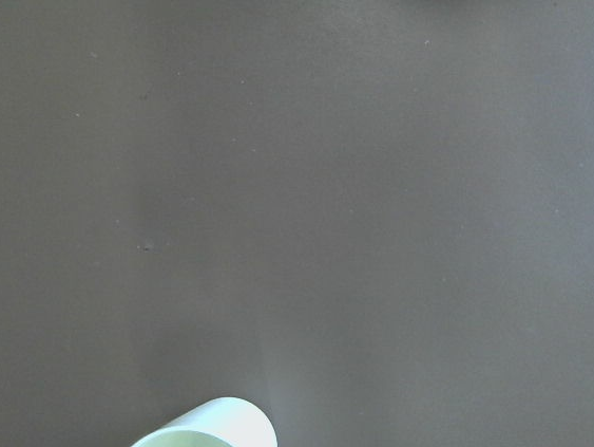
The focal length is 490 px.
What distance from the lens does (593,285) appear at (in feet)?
0.912

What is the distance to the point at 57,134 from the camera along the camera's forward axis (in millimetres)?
311

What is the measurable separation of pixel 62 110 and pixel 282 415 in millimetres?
234

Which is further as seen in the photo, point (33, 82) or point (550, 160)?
point (33, 82)

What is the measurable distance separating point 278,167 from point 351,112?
0.056 metres

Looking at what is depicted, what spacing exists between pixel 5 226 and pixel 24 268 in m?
0.030

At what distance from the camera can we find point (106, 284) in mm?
303

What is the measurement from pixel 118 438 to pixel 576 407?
27.0cm

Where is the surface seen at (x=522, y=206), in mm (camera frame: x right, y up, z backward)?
(131, 10, -284)

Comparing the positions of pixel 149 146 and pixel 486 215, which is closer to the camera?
pixel 486 215

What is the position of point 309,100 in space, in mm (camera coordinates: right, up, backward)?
(8, 75, -298)

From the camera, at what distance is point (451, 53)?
292 mm

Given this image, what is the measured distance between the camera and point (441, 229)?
28.7 cm

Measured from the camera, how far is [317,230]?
29.4 cm

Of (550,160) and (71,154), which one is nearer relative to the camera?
(550,160)

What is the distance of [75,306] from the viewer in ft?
0.998

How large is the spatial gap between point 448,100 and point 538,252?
10.3cm

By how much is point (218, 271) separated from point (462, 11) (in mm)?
215

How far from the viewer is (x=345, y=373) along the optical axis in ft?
0.944

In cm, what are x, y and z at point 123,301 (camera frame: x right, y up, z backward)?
(-10.7, -4.8, -30.2)

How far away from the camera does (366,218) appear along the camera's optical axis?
0.956 feet
